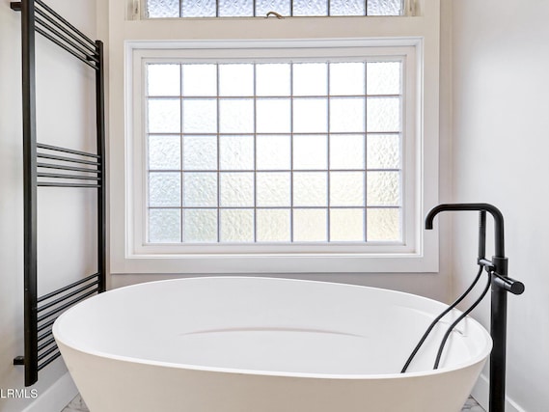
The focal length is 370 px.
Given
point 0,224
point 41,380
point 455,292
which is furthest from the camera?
point 455,292

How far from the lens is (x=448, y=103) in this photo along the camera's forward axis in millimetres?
2068

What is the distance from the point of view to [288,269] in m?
2.05

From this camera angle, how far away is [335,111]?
2.20 metres

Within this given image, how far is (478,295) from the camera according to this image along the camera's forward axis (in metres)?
1.79

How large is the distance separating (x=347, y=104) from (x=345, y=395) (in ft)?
5.54

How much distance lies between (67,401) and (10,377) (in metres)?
0.46

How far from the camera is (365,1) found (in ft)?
7.10

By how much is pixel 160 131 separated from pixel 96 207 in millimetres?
568

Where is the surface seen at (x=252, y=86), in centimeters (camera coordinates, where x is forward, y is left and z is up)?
(220, 13, 71)

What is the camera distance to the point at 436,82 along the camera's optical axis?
203 centimetres

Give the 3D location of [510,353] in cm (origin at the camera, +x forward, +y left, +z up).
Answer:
(157, -99, -62)

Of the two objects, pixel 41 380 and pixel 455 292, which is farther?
pixel 455 292

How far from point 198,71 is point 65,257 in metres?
1.25

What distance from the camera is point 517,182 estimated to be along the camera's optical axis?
1.50 meters

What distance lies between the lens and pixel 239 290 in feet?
6.09

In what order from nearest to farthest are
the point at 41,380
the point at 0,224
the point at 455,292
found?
the point at 0,224 < the point at 41,380 < the point at 455,292

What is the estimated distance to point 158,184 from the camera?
220cm

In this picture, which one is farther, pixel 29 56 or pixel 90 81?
pixel 90 81

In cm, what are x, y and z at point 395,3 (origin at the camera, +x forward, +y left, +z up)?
(216, -70, 117)

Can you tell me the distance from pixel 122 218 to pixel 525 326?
1.97 m

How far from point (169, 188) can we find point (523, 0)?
1889mm

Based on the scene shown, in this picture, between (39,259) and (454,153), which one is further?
(454,153)
